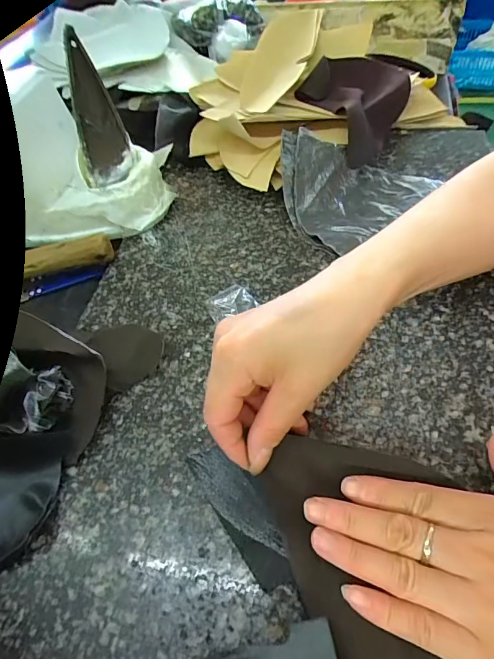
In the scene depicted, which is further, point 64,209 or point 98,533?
point 64,209

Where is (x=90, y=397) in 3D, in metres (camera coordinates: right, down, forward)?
(-0.105, 0.046, 0.269)

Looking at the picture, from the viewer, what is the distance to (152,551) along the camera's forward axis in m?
0.228

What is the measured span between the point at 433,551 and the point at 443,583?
1.4 centimetres

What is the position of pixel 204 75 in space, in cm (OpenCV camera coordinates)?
(-5.4, -32.1, 50.3)

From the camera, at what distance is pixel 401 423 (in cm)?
25.7

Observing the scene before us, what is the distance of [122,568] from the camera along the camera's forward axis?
0.224m

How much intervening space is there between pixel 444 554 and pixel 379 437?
2.86 inches

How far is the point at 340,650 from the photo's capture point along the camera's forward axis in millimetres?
191

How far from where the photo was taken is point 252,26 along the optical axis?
0.510 metres

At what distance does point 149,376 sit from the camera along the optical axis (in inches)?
11.52

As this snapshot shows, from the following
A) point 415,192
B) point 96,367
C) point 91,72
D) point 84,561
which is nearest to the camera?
point 84,561

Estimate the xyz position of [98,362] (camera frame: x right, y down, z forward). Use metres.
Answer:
(-0.101, 0.022, 0.273)

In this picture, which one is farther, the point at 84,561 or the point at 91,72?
the point at 91,72

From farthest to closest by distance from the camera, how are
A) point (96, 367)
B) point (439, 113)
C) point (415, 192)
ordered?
1. point (439, 113)
2. point (415, 192)
3. point (96, 367)

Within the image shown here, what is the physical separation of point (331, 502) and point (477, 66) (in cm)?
196.6

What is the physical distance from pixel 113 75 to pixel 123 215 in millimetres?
209

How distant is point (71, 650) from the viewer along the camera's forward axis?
205 millimetres

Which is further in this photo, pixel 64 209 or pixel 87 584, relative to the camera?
pixel 64 209

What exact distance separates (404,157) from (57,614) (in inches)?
18.37

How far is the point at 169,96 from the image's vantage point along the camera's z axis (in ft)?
1.433

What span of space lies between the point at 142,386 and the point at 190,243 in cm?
14.8

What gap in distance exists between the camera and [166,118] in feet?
1.451
